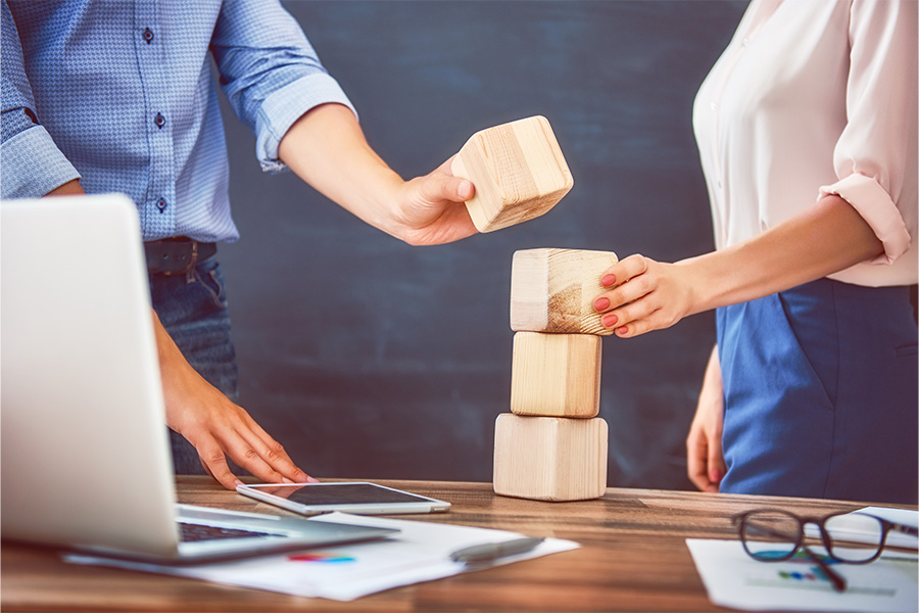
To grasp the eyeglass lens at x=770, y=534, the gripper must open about 0.06 m.
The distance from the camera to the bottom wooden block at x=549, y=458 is 1.40 m.
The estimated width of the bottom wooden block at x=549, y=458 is 0.09 m.
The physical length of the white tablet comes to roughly 0.22 m.
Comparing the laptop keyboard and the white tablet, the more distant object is the white tablet.
